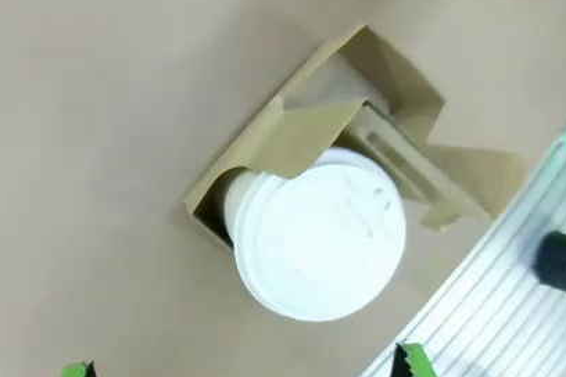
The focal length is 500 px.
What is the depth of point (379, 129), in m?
0.216
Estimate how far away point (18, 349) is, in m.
0.412
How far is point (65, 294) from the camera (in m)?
0.410
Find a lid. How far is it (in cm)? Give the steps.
Position in the image: (321, 234)
Edge pixels: (241, 276), (402, 207)
Span in pixels = sqrt((402 - 241)^2 + (276 - 207)^2) = 175 px
Actual span ≈ 8.8 cm
Depth = focal length * actual span / span in pixels = 500 * 8.8 / 175 = 25.1 cm
